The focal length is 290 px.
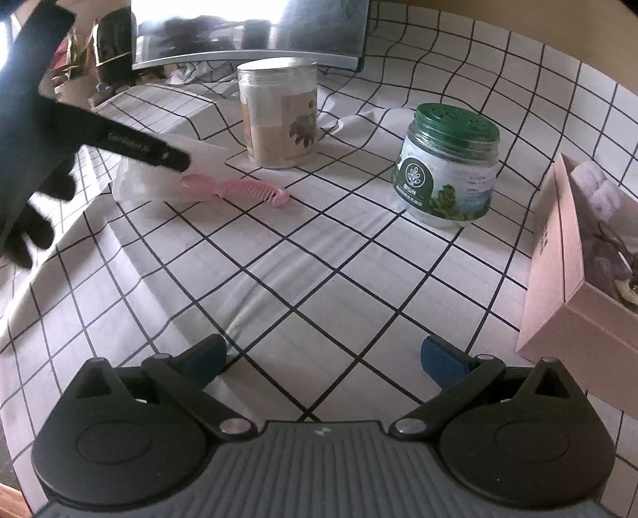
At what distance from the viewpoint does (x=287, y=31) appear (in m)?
0.266

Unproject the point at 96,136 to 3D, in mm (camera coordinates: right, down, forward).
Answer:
(-137, -78, 123)

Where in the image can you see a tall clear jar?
[279,116]

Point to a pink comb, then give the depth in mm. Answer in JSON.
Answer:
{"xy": [235, 189], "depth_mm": 252}

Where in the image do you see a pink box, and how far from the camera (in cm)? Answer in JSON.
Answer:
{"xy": [574, 279], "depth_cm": 10.8}

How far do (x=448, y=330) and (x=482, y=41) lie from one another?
348 mm

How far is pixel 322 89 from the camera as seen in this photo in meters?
0.342

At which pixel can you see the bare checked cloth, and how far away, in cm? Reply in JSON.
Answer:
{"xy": [303, 279], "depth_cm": 18.5}

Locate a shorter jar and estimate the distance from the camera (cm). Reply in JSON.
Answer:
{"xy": [449, 167], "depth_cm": 17.9}

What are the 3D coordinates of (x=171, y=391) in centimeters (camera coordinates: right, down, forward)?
(-4.1, 3.3, 6.5)

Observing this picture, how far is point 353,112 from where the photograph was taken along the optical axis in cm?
32.6

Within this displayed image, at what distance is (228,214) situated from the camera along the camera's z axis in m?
0.228

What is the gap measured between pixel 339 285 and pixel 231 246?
83 millimetres

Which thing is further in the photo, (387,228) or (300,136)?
(300,136)

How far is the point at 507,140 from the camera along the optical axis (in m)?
0.252

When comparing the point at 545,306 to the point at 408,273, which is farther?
the point at 408,273

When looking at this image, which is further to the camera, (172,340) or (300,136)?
(300,136)

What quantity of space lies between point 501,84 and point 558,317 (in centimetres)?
28.7

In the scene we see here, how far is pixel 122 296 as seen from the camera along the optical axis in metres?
0.171

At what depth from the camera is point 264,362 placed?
14.7 centimetres

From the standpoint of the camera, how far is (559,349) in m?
0.123

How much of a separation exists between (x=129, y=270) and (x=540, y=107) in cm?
43.6
